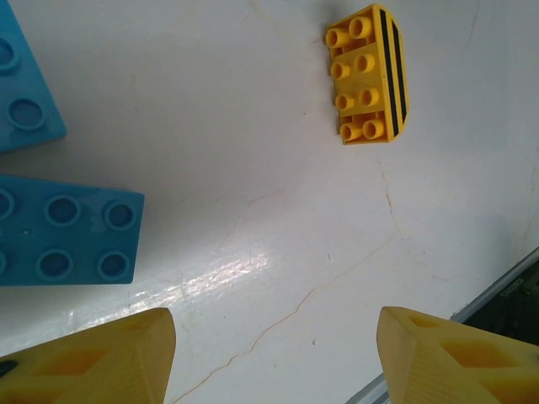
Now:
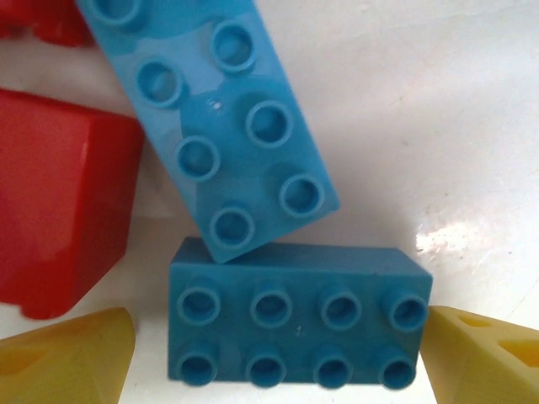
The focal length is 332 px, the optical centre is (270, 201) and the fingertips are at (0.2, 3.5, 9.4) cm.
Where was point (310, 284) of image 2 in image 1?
[36, 190]
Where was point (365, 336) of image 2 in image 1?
[86, 237]
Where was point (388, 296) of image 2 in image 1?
[106, 205]
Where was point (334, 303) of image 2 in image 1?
[57, 205]
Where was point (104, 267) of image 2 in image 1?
out of view
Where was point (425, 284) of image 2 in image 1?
[138, 200]
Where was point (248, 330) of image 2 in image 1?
out of view
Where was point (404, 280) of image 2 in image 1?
[120, 195]
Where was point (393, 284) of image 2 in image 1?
[112, 199]
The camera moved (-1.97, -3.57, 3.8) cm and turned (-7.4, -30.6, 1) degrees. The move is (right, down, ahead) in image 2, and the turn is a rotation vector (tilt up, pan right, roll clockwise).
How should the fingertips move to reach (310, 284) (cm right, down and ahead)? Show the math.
Same point in image 1: (36, 190)
Lens distortion: small
Without the rotation = (36, 190) rotated by (7.4, 30.6, -1) degrees = (242, 154)
Shift in y = 154 - 284 = -130 px
Pixels from centre = 154 - 201 = -47 px
Depth = (focal length * move down - pixels from centre * move ahead) / shift = (332 * (-3.57) - (-47) * 3.8) / (-130) = (-1185.24 - (-178.6)) / (-130) = -1006.64 / (-130) = 7.7 cm
Right of the camera = (x - centre x) * depth / focal length = (310 - 270) * 7.7 / 332 = 0.9 cm
Down from the camera = (y - centre y) * depth / focal length = (284 - 201) * 7.7 / 332 = 1.9 cm
Offset = (right, down, depth) - fingertips = (0.9, 1.9, 7.7) - (0.2, 3.5, 9.4) = (0.7, -1.6, -1.7) cm
Is that point where the fingertips would close? no
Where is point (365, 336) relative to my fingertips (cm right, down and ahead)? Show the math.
Same point in image 1: (86, 237)
Lens distortion: small
Without the rotation = (86, 237) rotated by (7.4, 30.6, -1) degrees = (280, 193)
Shift in y = 193 - 336 = -143 px
Pixels from centre = 193 - 201 = -8 px
Depth = (focal length * move down - pixels from centre * move ahead) / shift = (332 * (-3.57) - (-8) * 3.8) / (-143) = (-1185.24 - (-30.4)) / (-143) = -1154.84 / (-143) = 8.1 cm
Right of the camera = (x - centre x) * depth / focal length = (365 - 270) * 8.1 / 332 = 2.3 cm
Down from the camera = (y - centre y) * depth / focal length = (336 - 201) * 8.1 / 332 = 3.3 cm
Offset = (right, down, depth) - fingertips = (2.3, 3.3, 8.1) - (0.2, 3.5, 9.4) = (2.1, -0.2, -1.3) cm
Is that point where the fingertips would close? maybe
